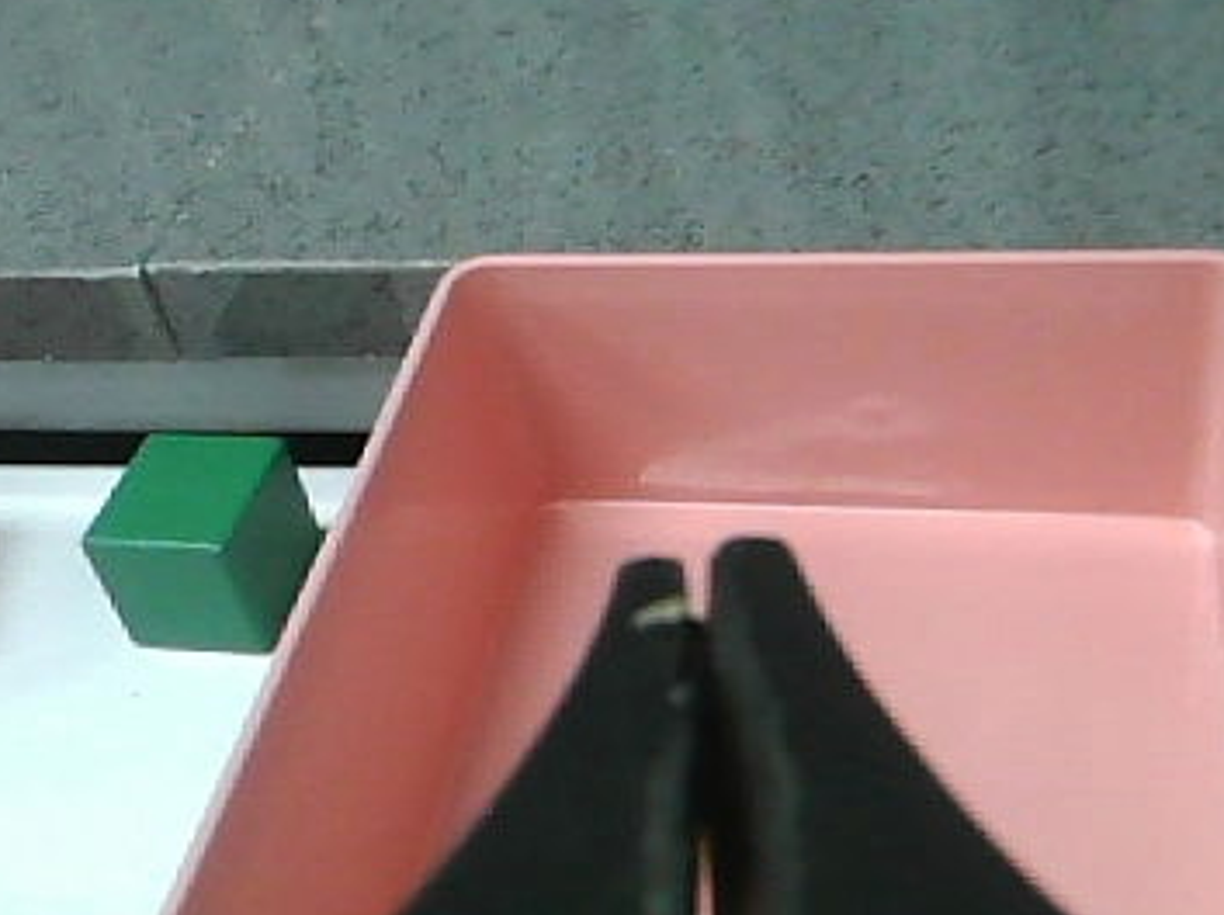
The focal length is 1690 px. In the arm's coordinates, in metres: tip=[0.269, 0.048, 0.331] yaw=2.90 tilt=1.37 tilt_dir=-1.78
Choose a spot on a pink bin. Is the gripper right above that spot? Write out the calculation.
Pink bin: at (1017, 459)
Spot straight below the gripper: below the image
Gap right in the image ≈ 0.046 m
Gap up in the image ≈ 0.315 m
Image right, in the arm's axes = (cos(yaw), sin(yaw)) = (cos(2.90), sin(2.90)) = (-0.971, 0.239)
Image up, in the arm's axes = (-sin(yaw), cos(yaw)) = (-0.239, -0.971)
Move = gap right × image right + gap up × image up = 0.046 × (-0.971, 0.239) + 0.315 × (-0.239, -0.971) = (-0.120, -0.295) m
Target = tip + move = (0.269, 0.048) + (-0.120, -0.295) = (0.149, -0.247) m
Distance to move = √((-0.120)² + (-0.295)²) = 0.318 m
Lined up (within 0.02 m)? 0.318 ≥ 0.02, so no
